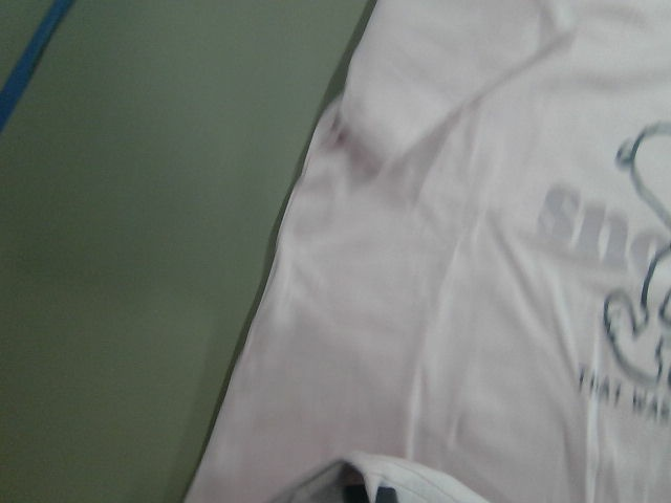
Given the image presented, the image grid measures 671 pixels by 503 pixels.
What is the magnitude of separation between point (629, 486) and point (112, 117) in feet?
1.21

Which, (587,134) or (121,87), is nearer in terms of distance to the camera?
(121,87)

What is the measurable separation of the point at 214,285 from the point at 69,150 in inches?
4.13

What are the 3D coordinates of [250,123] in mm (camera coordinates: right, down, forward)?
(-49, -76, 281)

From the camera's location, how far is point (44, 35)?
264 millimetres

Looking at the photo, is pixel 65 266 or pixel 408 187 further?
pixel 408 187

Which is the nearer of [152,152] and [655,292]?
[152,152]

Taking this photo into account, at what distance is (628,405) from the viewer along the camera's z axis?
30.1 centimetres

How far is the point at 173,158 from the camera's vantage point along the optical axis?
0.27m

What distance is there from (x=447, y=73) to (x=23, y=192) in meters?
0.25

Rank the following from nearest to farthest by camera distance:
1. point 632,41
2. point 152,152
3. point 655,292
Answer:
point 152,152 → point 655,292 → point 632,41

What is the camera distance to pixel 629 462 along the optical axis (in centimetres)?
29.5

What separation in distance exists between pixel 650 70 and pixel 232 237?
30.9 cm

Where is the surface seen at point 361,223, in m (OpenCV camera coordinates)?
(0.015, -0.018, 0.283)

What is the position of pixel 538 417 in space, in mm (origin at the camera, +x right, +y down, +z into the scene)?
(120, 97, 288)

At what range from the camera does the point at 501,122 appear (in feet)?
1.01

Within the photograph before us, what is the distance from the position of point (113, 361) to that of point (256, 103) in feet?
0.53

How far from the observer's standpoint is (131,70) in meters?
0.27

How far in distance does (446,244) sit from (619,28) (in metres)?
0.21

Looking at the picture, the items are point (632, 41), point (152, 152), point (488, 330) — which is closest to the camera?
point (152, 152)

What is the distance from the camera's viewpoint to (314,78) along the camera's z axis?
291 millimetres

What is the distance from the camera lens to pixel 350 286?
0.910 ft

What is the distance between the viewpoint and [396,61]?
30.1cm
